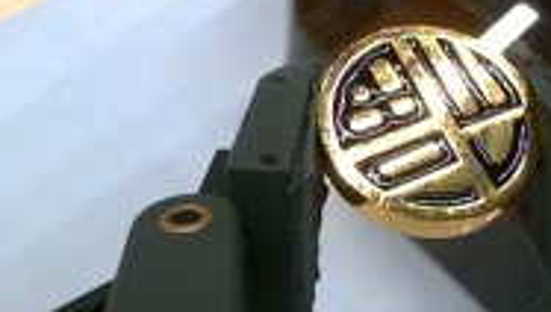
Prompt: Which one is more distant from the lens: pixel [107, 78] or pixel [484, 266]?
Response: pixel [107, 78]

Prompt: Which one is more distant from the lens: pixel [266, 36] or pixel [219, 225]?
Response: pixel [266, 36]

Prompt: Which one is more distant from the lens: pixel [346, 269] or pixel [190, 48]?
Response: pixel [190, 48]

